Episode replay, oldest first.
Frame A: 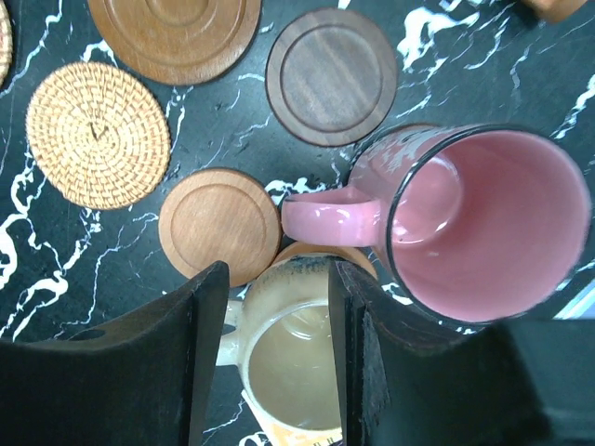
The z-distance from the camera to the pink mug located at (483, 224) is 21.6 cm.
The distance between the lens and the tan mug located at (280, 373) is 23.5 cm.
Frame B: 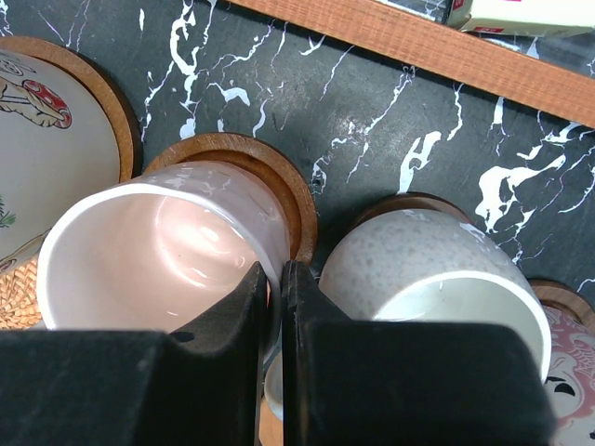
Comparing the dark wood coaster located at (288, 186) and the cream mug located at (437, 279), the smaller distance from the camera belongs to the cream mug.
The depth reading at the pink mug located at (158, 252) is 19.7 cm.
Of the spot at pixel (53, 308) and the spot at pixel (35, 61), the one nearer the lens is the spot at pixel (53, 308).
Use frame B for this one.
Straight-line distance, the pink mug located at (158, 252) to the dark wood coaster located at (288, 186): 7.9 cm.
